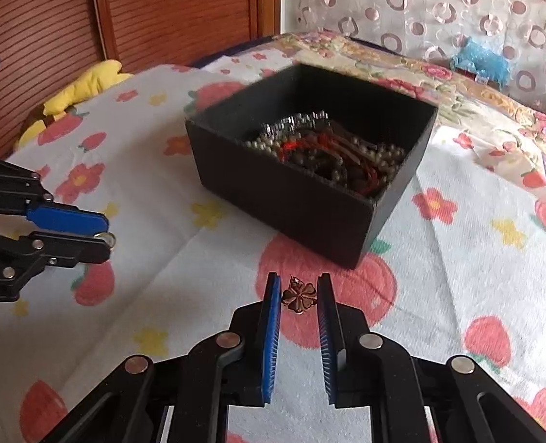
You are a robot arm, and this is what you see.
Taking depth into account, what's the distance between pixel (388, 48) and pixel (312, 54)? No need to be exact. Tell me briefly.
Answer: 100 centimetres or so.
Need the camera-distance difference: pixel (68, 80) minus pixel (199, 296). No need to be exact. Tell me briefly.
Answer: Close to 51 centimetres.
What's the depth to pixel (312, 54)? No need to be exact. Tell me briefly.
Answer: About 106 centimetres.
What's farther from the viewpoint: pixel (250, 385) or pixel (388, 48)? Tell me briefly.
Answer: That would be pixel (388, 48).
